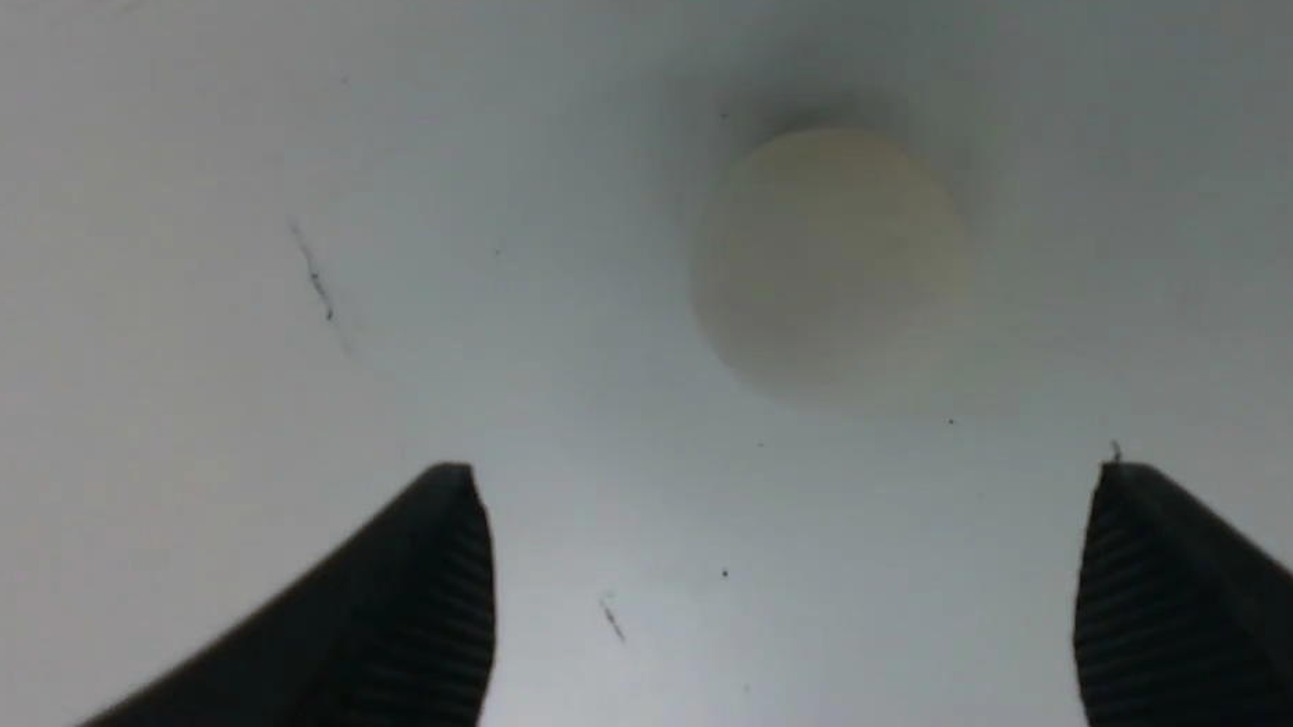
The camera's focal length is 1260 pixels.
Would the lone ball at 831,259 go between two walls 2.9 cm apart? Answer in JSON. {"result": false}
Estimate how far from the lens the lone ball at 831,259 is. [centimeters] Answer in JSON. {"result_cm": 21.2}
